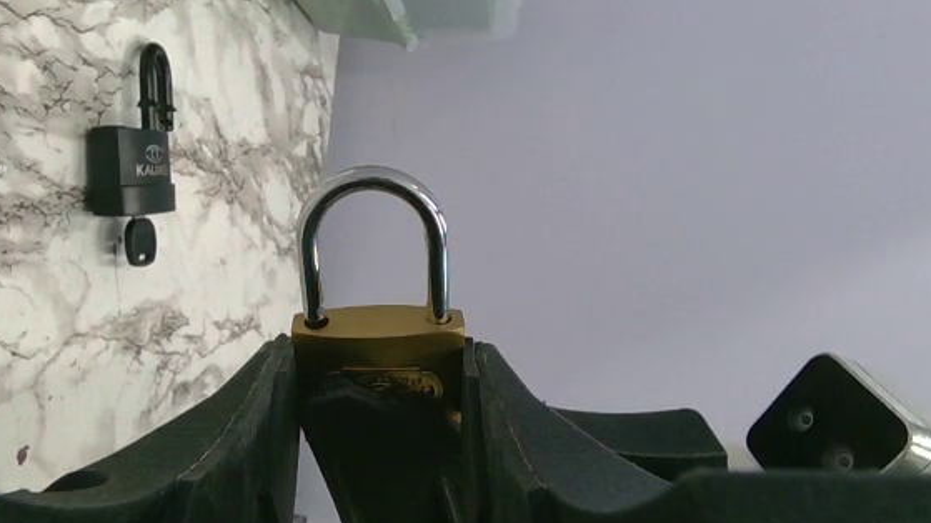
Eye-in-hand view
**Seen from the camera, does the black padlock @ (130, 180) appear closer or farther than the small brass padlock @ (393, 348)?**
farther

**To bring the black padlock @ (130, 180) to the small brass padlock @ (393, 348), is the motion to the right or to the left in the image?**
right

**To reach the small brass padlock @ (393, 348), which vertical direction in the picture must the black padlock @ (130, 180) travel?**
down

